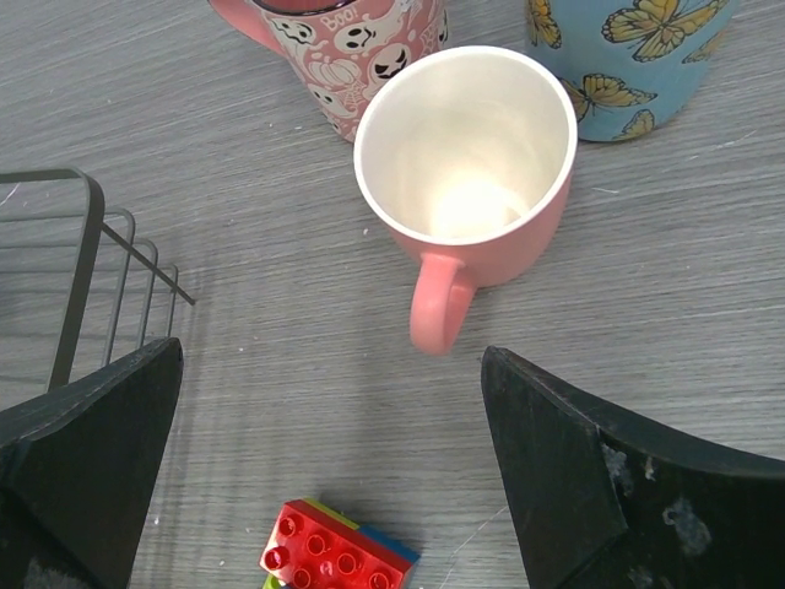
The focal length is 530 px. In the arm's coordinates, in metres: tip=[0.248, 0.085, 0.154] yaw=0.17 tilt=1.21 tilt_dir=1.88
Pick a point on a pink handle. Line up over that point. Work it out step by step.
Pink handle: pixel (444, 291)
Where the gripper would land: (429, 404)
Error right in the image ≈ 0.026 m
Error up in the image ≈ 0.032 m
Image right, in the arm's axes = (cos(yaw), sin(yaw)) = (cos(0.17), sin(0.17)) = (0.986, 0.169)
Image up, in the arm's axes = (-sin(yaw), cos(yaw)) = (-0.169, 0.986)
Move = error right * image right + error up * image up = 0.026 * (0.986, 0.169) + 0.032 * (-0.169, 0.986) = (0.020, 0.036) m
Target = tip + move = (0.248, 0.085) + (0.020, 0.036) = (0.268, 0.121) m
Length of the move = sqrt(0.020^2 + 0.036^2) = 0.041 m
Lined up before moving (within 0.02 m)? 0.041 >= 0.02, so no
